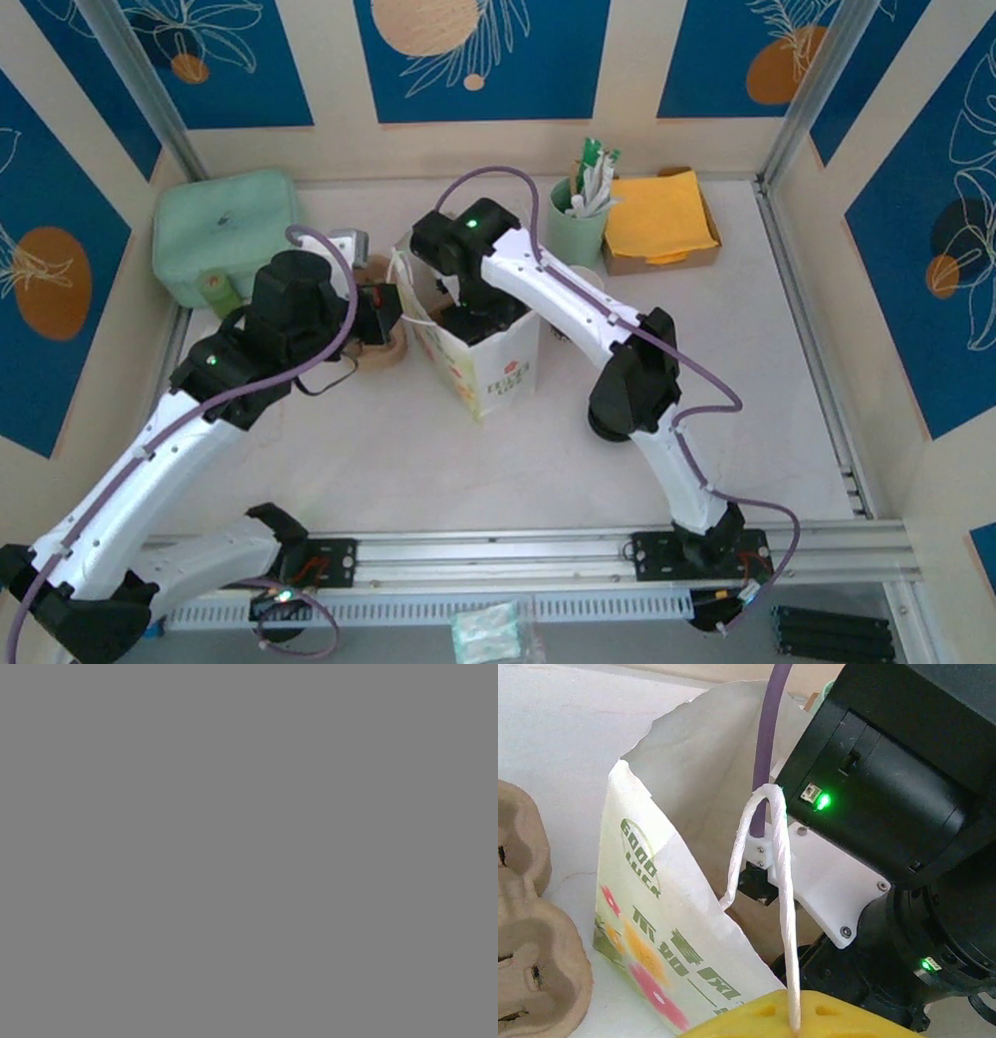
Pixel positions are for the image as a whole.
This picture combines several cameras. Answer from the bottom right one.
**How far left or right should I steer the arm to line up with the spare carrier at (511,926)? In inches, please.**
8.0 in to the left

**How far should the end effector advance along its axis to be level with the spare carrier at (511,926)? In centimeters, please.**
16.1 cm

